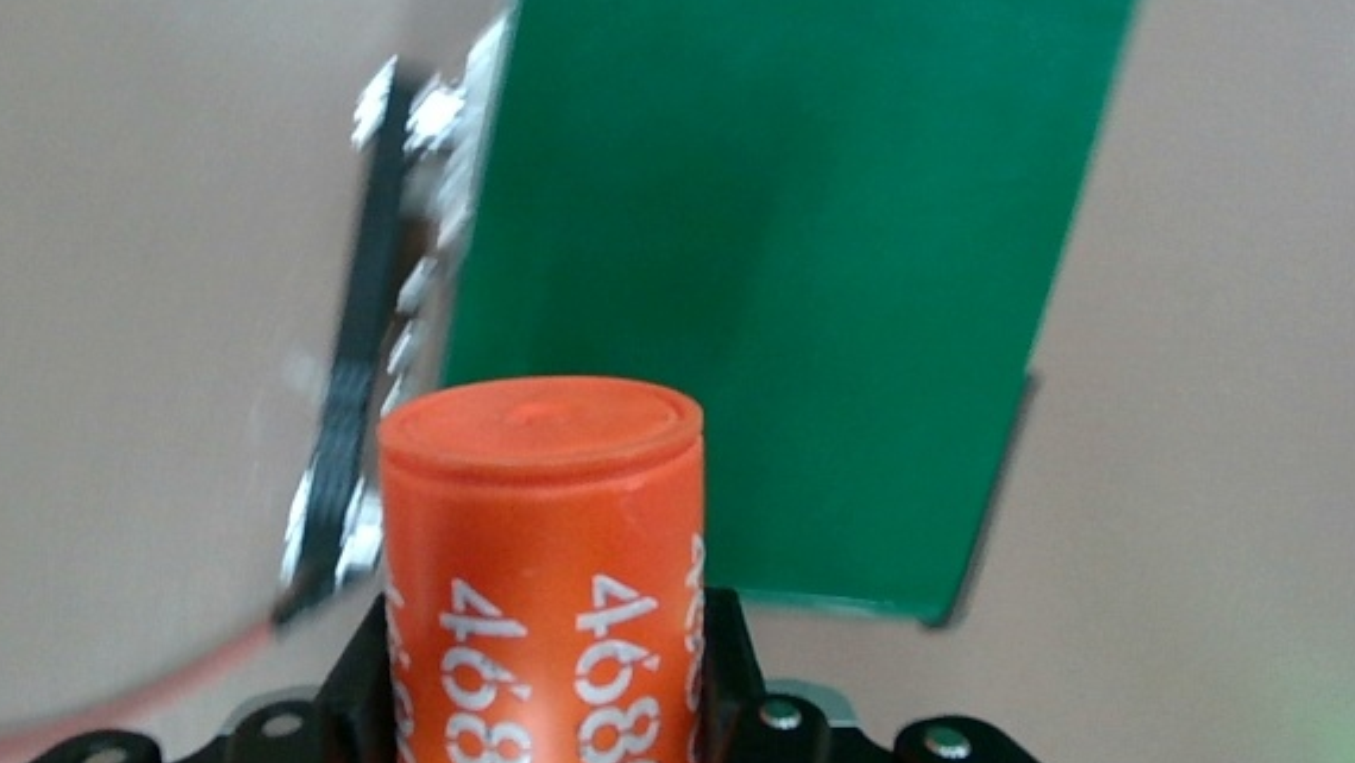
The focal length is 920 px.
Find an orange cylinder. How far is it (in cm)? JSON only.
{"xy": [543, 500], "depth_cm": 10.8}
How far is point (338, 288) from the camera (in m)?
0.27
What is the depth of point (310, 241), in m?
0.27
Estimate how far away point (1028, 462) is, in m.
0.33
